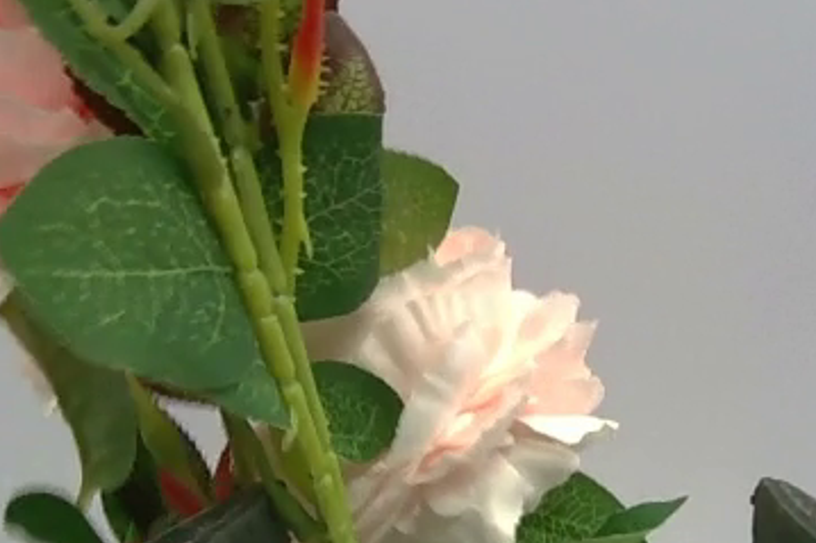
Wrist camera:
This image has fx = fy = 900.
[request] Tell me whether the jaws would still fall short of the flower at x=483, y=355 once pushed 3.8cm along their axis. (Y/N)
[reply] N
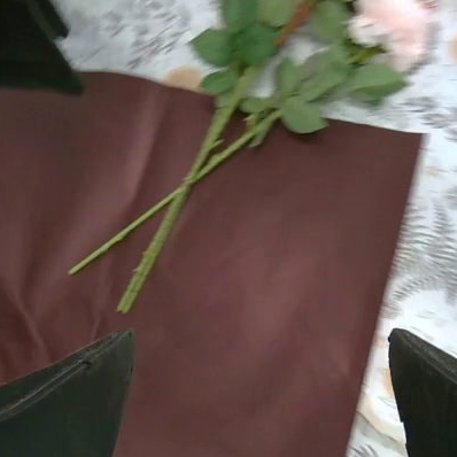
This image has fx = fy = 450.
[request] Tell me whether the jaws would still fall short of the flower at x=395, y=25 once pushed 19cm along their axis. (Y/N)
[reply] Y
